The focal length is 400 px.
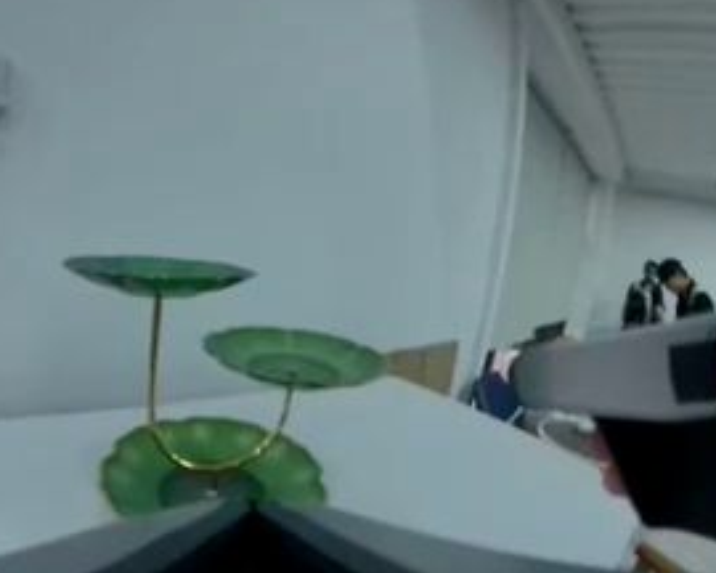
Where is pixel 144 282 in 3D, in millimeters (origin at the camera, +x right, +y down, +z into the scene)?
(-154, -4, 262)

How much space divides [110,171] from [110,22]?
0.836 ft

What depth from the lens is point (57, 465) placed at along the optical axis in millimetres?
359

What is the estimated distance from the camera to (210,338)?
411mm

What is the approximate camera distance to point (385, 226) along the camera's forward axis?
1.197 metres

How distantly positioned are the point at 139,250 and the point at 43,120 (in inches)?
10.58

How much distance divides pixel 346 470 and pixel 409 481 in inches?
3.49

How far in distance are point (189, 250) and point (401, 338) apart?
0.866m

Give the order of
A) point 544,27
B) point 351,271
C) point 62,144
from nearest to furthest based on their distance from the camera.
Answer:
1. point 62,144
2. point 351,271
3. point 544,27

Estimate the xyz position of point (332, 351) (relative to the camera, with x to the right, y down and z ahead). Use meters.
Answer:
(-0.029, 0.079, 0.488)

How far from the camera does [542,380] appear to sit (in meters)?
0.152

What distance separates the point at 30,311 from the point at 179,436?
32.6 centimetres

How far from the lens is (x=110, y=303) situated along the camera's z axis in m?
0.592

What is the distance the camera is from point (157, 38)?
575 millimetres

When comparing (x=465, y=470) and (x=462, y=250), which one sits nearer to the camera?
(x=465, y=470)

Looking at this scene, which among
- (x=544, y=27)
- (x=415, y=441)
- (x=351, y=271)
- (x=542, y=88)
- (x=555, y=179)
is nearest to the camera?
(x=415, y=441)

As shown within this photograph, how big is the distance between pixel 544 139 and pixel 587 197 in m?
2.008

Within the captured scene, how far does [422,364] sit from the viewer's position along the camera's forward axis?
5.047 ft

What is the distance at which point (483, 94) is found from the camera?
1641 millimetres

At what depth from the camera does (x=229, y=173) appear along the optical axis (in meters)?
0.744

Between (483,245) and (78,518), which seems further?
(483,245)

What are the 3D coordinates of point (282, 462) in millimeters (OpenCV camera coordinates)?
(-84, 216, 456)

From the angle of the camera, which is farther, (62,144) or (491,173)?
(491,173)
